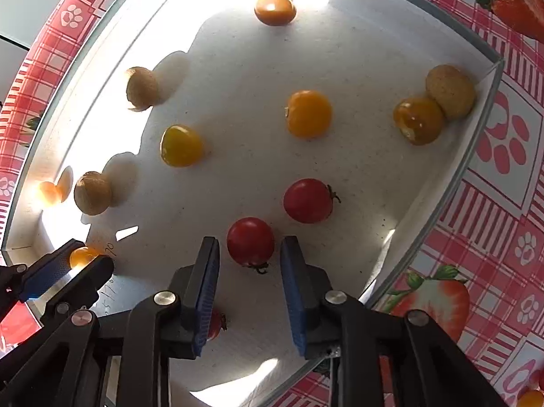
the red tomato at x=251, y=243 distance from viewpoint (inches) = 4.7
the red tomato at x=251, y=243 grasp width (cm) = 2.2
